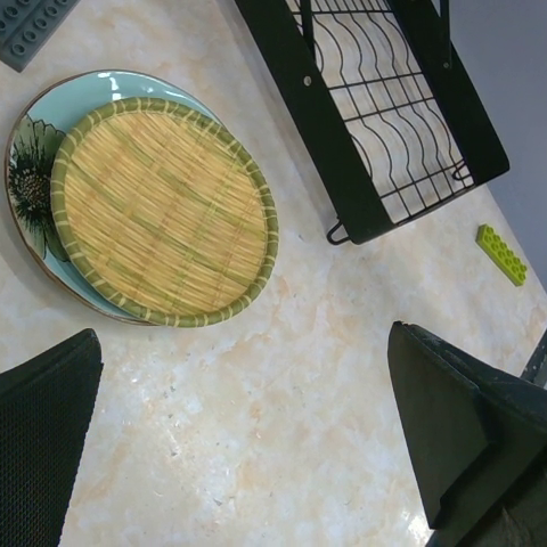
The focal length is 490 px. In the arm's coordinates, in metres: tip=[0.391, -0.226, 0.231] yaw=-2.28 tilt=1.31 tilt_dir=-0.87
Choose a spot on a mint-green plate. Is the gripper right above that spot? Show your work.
Mint-green plate: at (80, 94)
Where the gripper would land: (76, 410)
Error right in the picture ≈ -0.036 m
Error up in the picture ≈ 0.217 m
Picture right, in the arm's axes = (cos(yaw), sin(yaw)) = (cos(-2.28), sin(-2.28)) = (-0.651, -0.759)
Picture up, in the arm's axes = (-sin(yaw), cos(yaw)) = (0.759, -0.651)
Move = error right × picture right + error up × picture up = -0.036 × (-0.651, -0.759) + 0.217 × (0.759, -0.651) = (0.188, -0.114) m
Goal = tip + move = (0.391, -0.226) + (0.188, -0.114) = (0.579, -0.340) m
Distance to move = √(0.188² + (-0.114)²) = 0.220 m
Lined up (within 0.02 m)? 0.220 ≥ 0.02, so no
